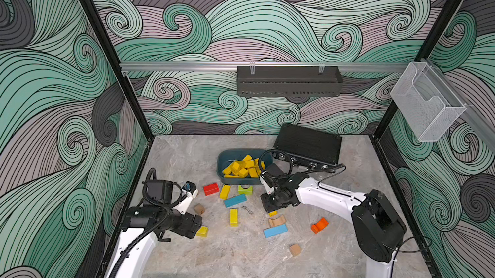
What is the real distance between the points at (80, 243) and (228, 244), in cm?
48.1
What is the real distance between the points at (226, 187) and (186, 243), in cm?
27.1
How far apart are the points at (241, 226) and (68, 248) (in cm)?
55.3
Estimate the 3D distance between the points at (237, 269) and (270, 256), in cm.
12.4
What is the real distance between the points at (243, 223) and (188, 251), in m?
0.225
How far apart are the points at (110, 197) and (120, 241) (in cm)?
55.2
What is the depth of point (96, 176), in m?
0.861
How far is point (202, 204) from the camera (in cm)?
98.5
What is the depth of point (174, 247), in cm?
87.4
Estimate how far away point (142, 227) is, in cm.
50.1
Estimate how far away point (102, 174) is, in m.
0.895
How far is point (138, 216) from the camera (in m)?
0.520
